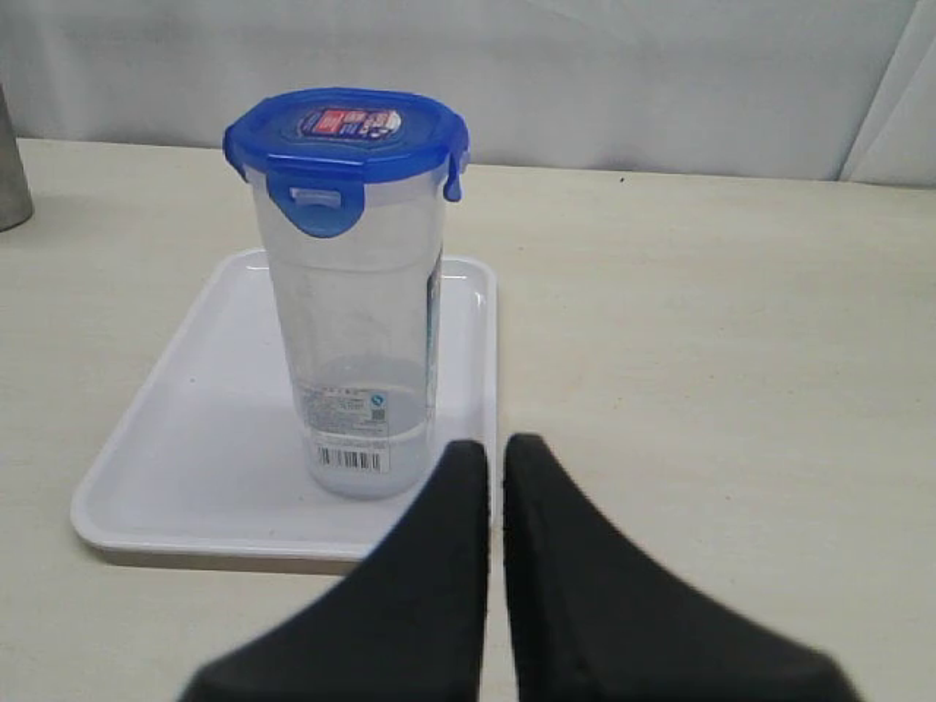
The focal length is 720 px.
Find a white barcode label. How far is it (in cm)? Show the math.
Location: (332, 457)
Edges: (317, 455), (388, 462)
Size in pixels = √((388 − 317)² + (462 − 455)²) = 71 px
Actual size ≈ 3.4 cm
Distance = focal length × actual size ÷ size in pixels = 720 × 3.4 ÷ 71 = 34.5 cm
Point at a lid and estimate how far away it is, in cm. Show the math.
Location: (323, 142)
Edges: (228, 162), (465, 162)
Size in pixels = 465 − 228 = 237 px
Actual size ≈ 8.2 cm
Distance = focal length × actual size ÷ size in pixels = 720 × 8.2 ÷ 237 = 24.9 cm
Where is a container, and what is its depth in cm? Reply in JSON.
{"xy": [348, 168], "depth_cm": 23.1}
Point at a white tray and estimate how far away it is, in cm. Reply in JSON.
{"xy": [199, 474], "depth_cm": 36.6}
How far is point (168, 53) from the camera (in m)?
0.64
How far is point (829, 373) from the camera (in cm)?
45.1
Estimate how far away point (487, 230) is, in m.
0.59
